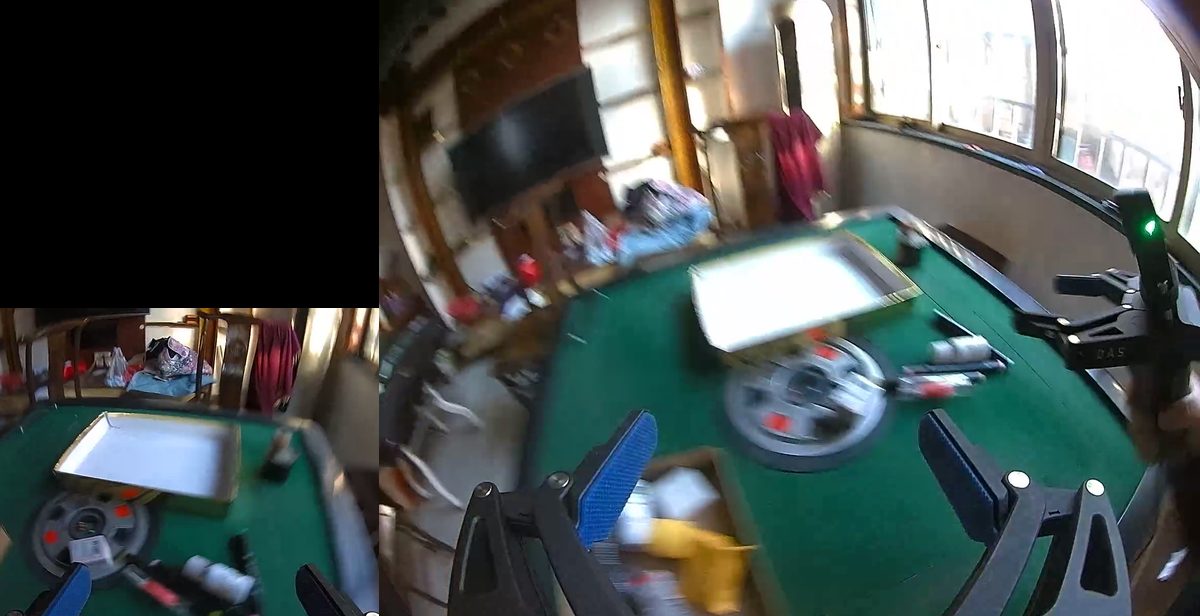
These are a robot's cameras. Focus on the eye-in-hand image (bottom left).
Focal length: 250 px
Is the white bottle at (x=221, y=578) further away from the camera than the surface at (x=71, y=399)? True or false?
False.
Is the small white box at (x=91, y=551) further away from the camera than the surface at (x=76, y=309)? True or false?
False.
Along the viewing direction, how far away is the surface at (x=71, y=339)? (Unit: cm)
208.3 cm.
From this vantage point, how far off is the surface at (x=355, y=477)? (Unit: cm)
93.7 cm.
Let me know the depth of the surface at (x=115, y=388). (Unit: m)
1.749 m.
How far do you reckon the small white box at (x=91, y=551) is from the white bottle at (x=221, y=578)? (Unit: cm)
16.6 cm.
